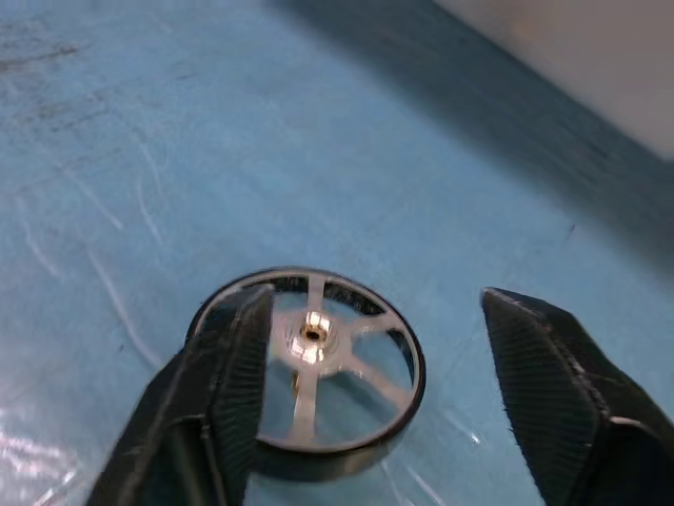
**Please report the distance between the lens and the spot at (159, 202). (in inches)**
Approx. 8.0 inches

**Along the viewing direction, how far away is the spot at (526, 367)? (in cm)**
Approx. 8.2 centimeters

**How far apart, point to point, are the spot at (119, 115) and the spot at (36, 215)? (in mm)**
Approx. 82 millimeters

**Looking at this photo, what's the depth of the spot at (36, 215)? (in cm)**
Approx. 17.8 centimeters

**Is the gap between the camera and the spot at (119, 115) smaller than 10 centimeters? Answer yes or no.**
No

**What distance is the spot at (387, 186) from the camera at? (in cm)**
Approx. 26.4 centimeters

